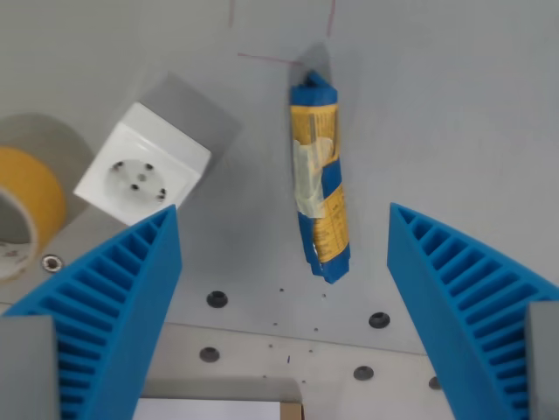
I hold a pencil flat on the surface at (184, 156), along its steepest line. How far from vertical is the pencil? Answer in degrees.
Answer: 2 deg
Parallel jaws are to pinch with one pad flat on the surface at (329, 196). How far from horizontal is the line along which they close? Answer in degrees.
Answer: 41 deg
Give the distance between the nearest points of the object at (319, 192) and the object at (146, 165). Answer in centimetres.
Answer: 6 centimetres
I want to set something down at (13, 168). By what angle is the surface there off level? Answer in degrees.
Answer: 89 deg
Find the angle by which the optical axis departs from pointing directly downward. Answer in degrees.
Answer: 26 deg
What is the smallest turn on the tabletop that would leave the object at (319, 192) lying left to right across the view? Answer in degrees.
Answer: 82 deg
